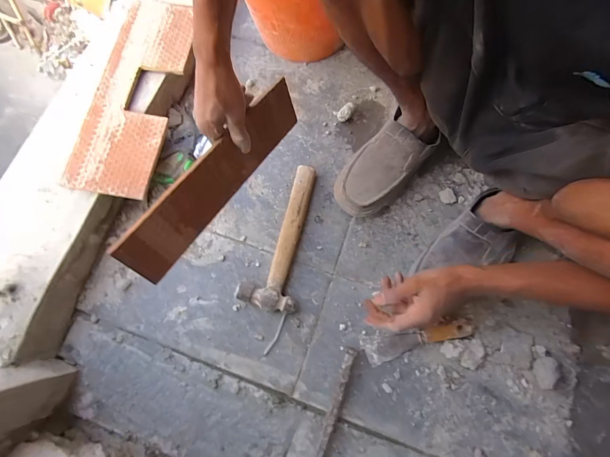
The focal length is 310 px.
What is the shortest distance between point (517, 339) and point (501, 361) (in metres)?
0.043

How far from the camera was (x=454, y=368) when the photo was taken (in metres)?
0.467

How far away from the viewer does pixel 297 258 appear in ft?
1.715

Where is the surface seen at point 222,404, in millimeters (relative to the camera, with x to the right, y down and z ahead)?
(-128, 273, 477)

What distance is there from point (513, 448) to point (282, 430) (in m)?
0.333

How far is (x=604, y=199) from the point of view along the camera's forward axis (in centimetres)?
23.0

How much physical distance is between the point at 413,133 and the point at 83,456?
2.239 ft

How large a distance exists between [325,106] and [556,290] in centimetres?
46.0

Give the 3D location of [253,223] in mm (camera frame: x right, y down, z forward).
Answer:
(-91, -8, 540)

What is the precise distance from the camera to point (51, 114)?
0.528 metres

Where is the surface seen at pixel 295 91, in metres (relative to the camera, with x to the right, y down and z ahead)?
(-0.019, -0.266, 0.596)

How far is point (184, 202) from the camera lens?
1.240ft

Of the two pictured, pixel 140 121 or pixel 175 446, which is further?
pixel 140 121

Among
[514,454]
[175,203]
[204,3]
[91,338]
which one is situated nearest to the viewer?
[204,3]

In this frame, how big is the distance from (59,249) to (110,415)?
0.266m

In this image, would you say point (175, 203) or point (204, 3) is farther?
point (175, 203)

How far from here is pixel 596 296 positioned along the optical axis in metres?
0.332

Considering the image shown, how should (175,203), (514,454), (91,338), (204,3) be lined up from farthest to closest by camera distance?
(91,338) > (514,454) > (175,203) > (204,3)

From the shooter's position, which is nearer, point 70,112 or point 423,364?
point 423,364

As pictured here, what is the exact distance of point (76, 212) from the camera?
1.591 ft

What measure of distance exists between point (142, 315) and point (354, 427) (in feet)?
1.243

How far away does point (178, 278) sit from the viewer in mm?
519

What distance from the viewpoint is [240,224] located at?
21.29 inches
